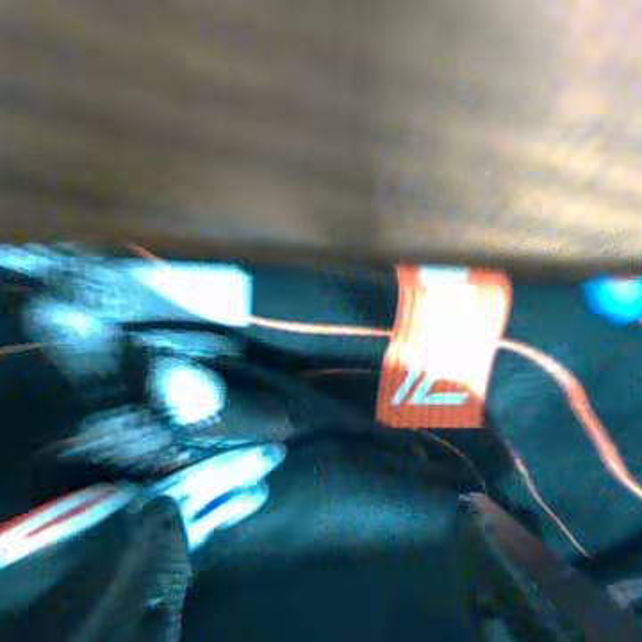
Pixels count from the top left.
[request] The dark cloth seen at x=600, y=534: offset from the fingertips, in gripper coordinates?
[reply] right 81 mm, down 54 mm, forward 50 mm
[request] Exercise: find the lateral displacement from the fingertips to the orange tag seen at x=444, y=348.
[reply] right 30 mm
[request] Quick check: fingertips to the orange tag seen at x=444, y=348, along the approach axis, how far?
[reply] 47 mm
